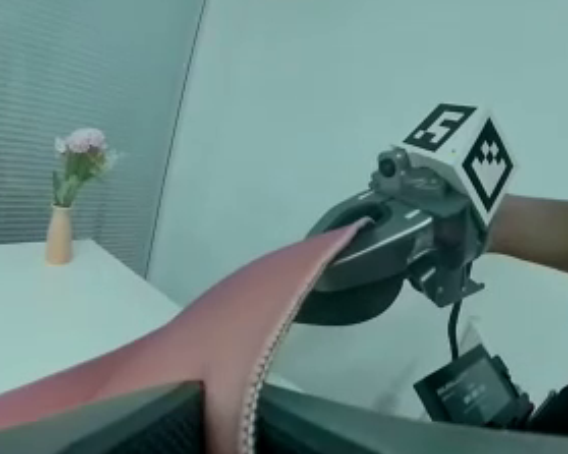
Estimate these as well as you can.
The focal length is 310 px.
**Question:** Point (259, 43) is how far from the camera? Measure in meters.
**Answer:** 1.167m

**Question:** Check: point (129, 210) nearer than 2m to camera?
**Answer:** yes

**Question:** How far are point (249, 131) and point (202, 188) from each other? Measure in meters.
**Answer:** 0.305m

